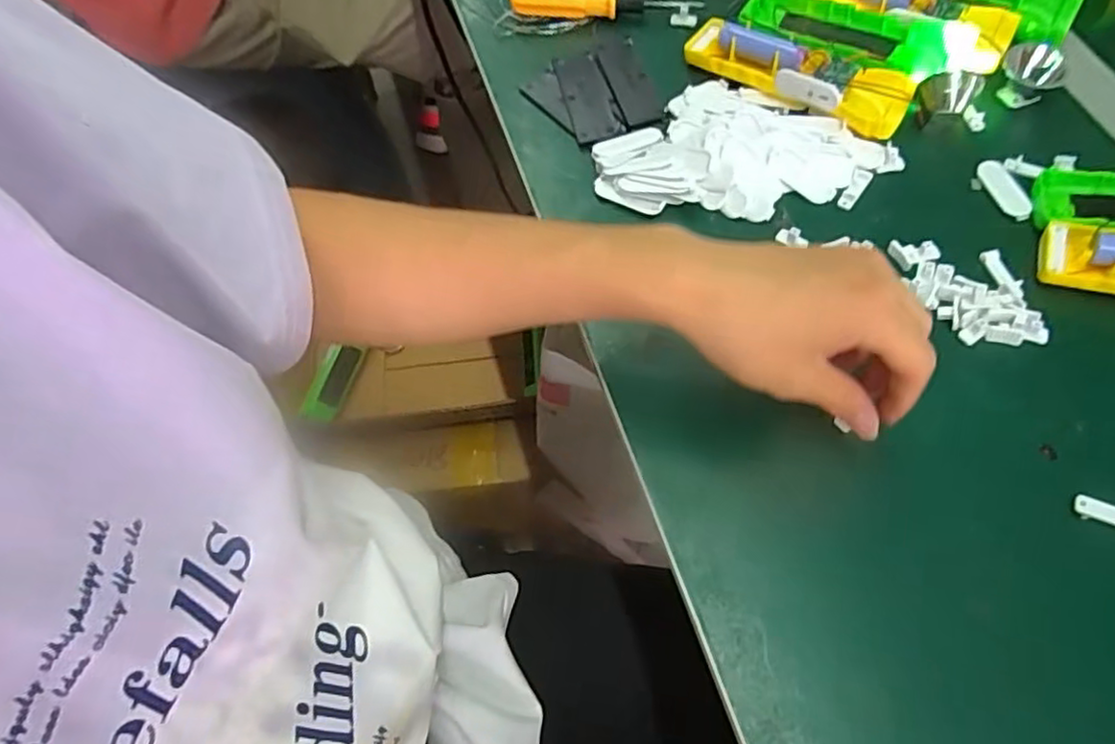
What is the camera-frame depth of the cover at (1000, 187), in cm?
42.5
